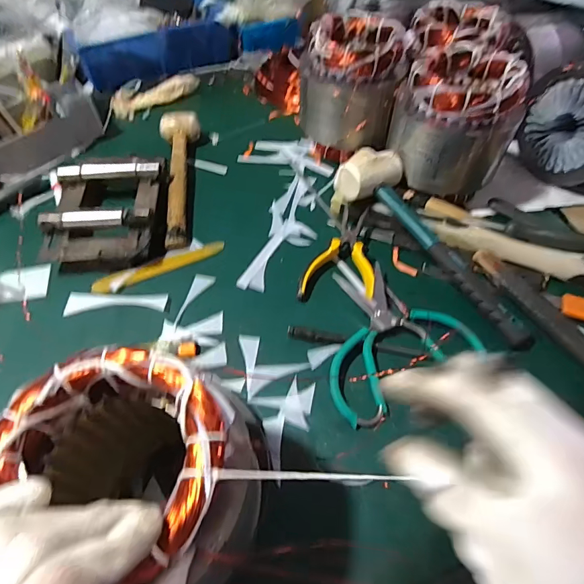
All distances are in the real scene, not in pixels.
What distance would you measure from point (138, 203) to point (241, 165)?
0.601 ft

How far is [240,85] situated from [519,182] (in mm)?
529

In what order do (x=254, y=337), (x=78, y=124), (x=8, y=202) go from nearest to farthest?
(x=254, y=337)
(x=8, y=202)
(x=78, y=124)

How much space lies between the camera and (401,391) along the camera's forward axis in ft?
0.685

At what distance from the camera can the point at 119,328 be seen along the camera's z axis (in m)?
0.461

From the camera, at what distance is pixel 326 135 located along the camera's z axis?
63.6 cm

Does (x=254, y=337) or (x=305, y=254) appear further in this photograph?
(x=305, y=254)

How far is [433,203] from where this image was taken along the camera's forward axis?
0.553 meters

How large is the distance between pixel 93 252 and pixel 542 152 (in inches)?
25.52

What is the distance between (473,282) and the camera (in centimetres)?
45.6

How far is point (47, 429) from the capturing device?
0.240m

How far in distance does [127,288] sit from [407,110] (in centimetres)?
41.9

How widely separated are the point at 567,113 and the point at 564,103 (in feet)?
0.048

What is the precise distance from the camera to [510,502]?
16.9 cm

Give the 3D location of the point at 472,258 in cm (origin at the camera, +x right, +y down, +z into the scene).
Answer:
(21.8, -4.1, 49.6)

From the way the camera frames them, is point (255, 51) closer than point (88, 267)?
No

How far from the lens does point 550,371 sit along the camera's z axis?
439 millimetres

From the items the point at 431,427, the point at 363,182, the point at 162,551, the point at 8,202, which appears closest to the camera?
the point at 162,551

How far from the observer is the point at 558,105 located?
57.5 cm

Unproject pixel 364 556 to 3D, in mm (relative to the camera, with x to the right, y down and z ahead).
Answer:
(58, 212, 328)

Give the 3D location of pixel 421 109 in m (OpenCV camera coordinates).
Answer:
(0.159, -0.225, 0.504)

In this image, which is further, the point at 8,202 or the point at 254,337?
the point at 8,202

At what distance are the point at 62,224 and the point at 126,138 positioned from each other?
0.794ft
